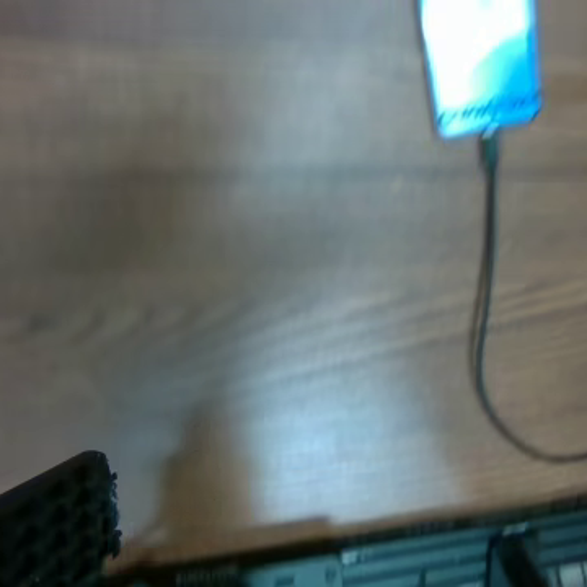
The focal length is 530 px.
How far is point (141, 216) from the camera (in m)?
0.340
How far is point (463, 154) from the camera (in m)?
0.375
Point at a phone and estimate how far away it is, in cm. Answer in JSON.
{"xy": [478, 31], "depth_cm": 34.7}
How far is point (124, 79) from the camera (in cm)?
31.8
